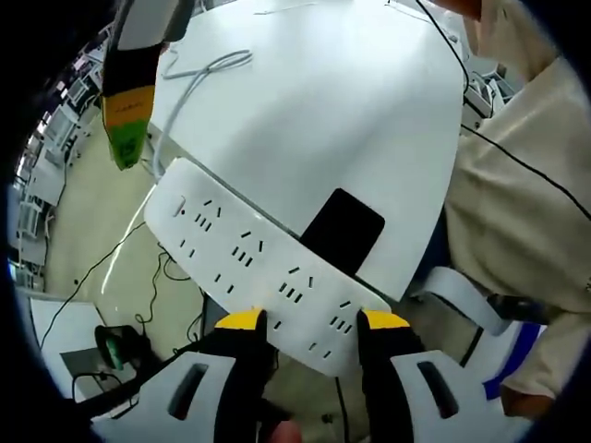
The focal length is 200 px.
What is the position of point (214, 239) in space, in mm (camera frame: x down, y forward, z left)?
(13, 130, 69)

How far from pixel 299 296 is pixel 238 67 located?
300 millimetres

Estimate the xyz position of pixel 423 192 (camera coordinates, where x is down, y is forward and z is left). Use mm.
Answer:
(-28, 162, -110)

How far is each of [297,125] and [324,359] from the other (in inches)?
7.98

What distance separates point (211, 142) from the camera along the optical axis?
0.540 ft

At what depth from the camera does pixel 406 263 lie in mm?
144

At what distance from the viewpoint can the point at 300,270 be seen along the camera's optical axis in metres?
0.127

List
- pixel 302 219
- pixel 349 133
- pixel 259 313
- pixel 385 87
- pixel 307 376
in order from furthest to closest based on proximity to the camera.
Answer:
pixel 307 376 > pixel 385 87 > pixel 349 133 > pixel 302 219 > pixel 259 313

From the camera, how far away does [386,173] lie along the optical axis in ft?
0.536

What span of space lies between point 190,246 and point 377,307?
14.5 centimetres

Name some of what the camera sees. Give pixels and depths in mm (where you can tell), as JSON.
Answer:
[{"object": "black mounting bracket", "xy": [343, 229], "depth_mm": 147}, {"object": "pale cord", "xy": [189, 88]}, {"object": "power strip", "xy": [254, 263], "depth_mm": 127}, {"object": "small switch", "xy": [177, 207], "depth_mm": 134}, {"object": "table", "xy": [342, 120], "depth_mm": 177}]

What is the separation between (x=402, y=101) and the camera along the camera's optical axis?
19.5 cm

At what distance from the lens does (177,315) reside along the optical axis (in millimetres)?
763

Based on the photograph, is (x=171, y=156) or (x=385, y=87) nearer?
(x=171, y=156)

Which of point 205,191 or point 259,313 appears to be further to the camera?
point 205,191

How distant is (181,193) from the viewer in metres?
0.137

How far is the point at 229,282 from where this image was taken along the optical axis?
0.124 metres

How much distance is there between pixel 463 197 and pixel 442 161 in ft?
0.557
